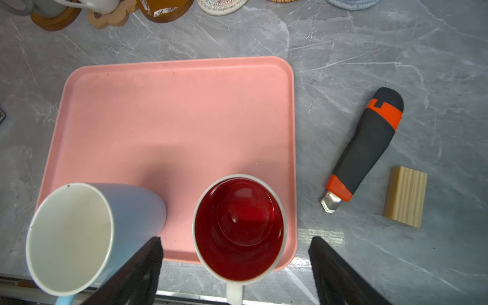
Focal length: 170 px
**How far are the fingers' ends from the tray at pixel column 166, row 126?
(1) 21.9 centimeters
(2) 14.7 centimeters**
(1)

